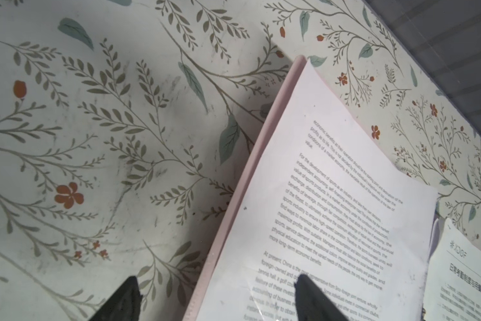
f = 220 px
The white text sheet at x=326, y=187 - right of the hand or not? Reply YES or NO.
YES.

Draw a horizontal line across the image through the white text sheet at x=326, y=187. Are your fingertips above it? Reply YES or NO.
NO.

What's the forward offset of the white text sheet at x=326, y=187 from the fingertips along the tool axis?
9.2 cm.

